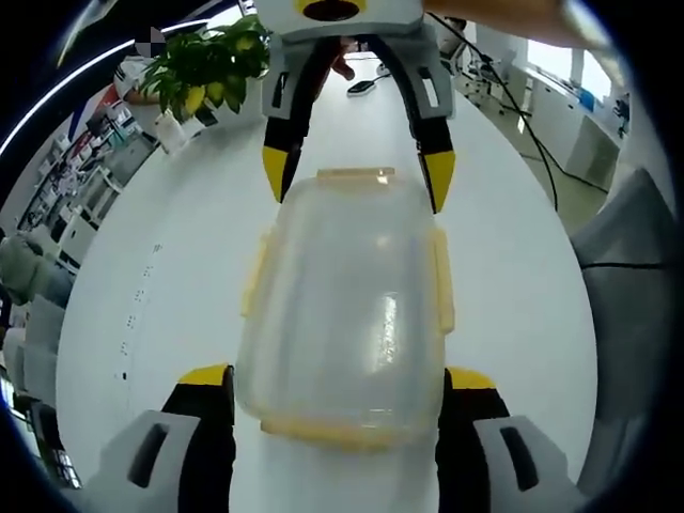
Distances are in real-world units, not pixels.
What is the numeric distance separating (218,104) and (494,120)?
2757mm

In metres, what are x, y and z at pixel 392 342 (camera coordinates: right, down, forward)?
(0.036, 0.051, 0.139)

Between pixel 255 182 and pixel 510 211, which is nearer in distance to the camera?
pixel 510 211

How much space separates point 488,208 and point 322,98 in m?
0.482

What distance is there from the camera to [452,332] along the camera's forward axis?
0.158 meters

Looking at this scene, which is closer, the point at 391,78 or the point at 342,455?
the point at 342,455

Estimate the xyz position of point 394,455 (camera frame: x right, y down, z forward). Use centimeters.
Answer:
(4.1, 13.6, 11.5)

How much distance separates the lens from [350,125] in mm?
347

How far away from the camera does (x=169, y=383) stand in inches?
6.66

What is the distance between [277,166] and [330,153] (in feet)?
0.609

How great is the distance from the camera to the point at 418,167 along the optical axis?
0.260 m

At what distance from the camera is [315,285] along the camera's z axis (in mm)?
170

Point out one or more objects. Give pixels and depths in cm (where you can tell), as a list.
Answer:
- white table (193, 246): 26.0 cm
- potted green plant (202, 71)
- clear plastic container (346, 309)

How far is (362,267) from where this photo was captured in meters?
0.170

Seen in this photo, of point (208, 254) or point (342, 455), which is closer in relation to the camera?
point (342, 455)

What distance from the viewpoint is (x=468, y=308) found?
0.542ft

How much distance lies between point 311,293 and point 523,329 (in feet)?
0.617

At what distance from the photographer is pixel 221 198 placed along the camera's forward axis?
30.1cm
